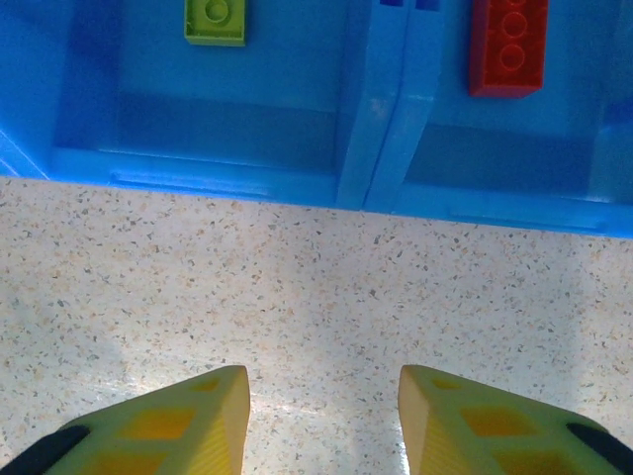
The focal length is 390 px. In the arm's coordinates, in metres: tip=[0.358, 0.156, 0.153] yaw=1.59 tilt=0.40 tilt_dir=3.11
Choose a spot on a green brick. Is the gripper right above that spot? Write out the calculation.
Green brick: at (216, 20)
Going straight down, the gripper lands at: (317, 286)
Offset right in the picture ≈ -0.052 m
Offset up in the picture ≈ 0.147 m
Picture right, in the arm's axes = (cos(yaw), sin(yaw)) = (cos(1.59), sin(1.59)) = (-0.019, 1.000)
Picture up, in the arm's axes = (-sin(yaw), cos(yaw)) = (-1.000, -0.019)
Move = offset right × picture right + offset up × picture up = -0.052 × (-0.019, 1.000) + 0.147 × (-1.000, -0.019) = (-0.146, -0.055) m
New position = tip + move = (0.358, 0.156) + (-0.146, -0.055) = (0.212, 0.101) m
Distance to move = √((-0.146)² + (-0.055)²) = 0.156 m
Lined up (within 0.02 m)? 0.156 ≥ 0.02, so no
